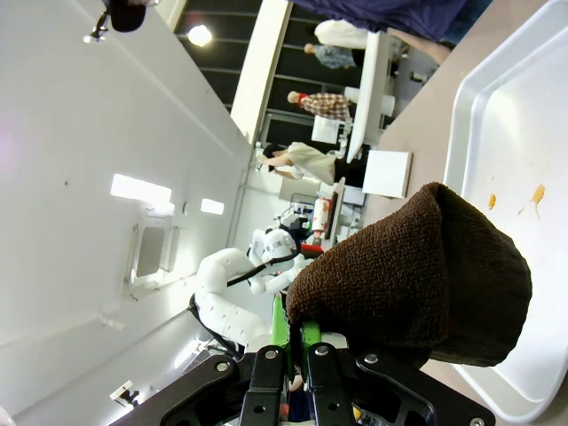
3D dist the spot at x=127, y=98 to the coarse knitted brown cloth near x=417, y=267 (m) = 2.659
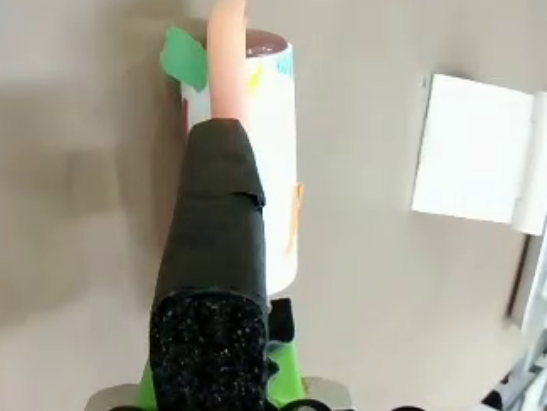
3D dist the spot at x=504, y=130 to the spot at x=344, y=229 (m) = 0.161
